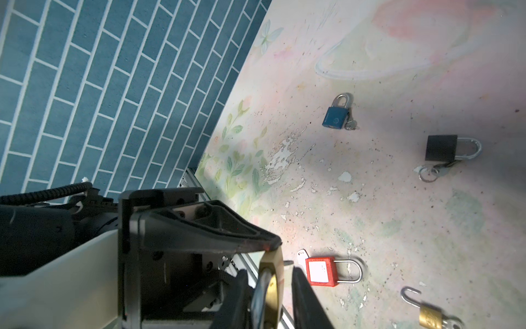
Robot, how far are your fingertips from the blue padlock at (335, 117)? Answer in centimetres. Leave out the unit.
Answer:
31.4
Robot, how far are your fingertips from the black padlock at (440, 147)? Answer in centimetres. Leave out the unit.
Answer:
27.8
